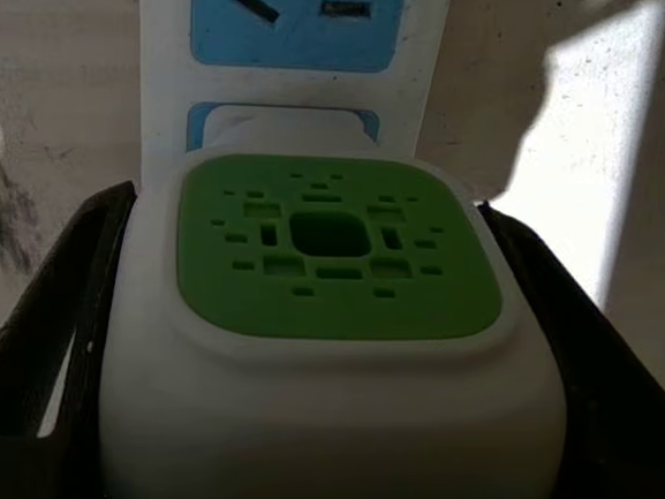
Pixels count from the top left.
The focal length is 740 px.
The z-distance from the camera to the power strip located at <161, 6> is 125 mm.
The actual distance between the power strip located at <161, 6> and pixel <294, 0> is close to 23 mm.
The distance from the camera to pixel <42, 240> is 189 mm.
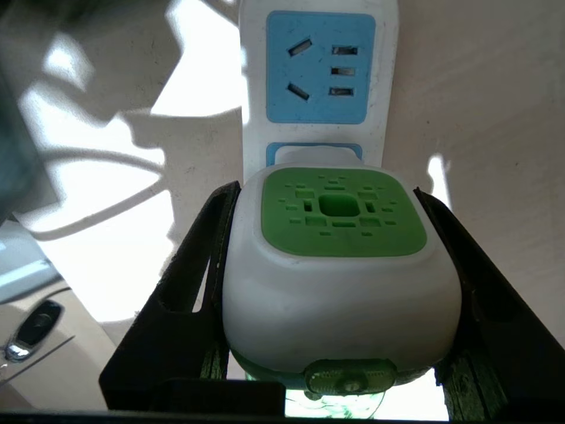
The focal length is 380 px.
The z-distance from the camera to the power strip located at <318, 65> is 140 mm.
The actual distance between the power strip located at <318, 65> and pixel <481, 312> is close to 102 mm.
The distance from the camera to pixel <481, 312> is 74 mm.
